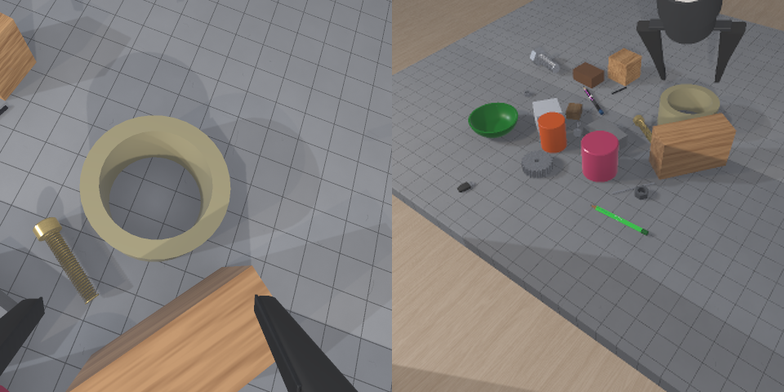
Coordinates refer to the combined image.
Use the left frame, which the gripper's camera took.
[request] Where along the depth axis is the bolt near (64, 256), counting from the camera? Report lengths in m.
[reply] approximately 0.20 m
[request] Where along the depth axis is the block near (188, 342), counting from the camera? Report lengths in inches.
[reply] approximately 6 in
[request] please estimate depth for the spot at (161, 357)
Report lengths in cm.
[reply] approximately 14 cm
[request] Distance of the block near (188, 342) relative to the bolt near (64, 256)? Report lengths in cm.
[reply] approximately 11 cm
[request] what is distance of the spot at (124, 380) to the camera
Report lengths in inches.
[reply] approximately 5 in
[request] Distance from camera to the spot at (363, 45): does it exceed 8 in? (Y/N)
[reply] Y
